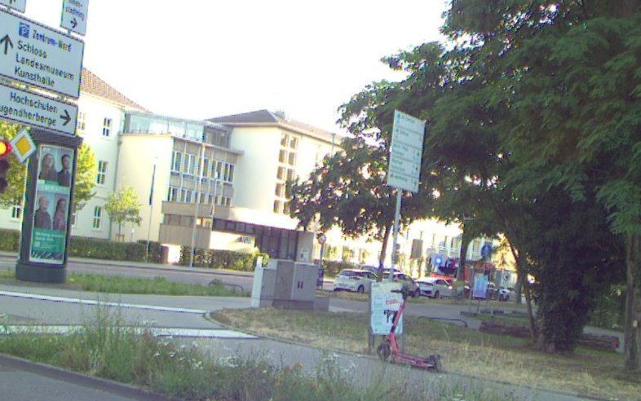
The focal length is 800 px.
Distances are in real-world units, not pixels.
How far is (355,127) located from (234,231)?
1026 inches

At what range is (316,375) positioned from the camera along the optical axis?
32.2 feet

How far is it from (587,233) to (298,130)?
61.2 meters

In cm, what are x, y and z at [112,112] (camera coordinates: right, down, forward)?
(-1955, -789, 7544)

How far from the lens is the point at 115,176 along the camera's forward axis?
76.1 m

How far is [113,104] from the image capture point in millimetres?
75045

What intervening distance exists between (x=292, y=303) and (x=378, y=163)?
14.5 metres

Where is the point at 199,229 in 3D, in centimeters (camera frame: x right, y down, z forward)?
(-984, 230, 6476)

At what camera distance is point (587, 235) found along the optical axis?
64.9 ft

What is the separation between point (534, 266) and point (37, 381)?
50.2ft

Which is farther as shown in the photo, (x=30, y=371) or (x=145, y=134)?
(x=145, y=134)

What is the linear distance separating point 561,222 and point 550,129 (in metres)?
5.85

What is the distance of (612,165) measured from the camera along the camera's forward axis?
54.5ft

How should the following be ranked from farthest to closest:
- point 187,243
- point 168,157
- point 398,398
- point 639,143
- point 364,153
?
point 168,157
point 187,243
point 364,153
point 639,143
point 398,398

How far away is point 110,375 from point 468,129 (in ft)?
38.3

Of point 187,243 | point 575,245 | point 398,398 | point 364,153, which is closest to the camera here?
point 398,398

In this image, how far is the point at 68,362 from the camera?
9938 millimetres

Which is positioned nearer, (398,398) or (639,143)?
(398,398)

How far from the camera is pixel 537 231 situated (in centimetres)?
2032

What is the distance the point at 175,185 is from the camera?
7455 centimetres

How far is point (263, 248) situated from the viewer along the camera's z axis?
246ft

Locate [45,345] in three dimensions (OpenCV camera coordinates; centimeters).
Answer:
(-373, 187, 1055)

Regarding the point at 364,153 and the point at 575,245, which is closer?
the point at 575,245
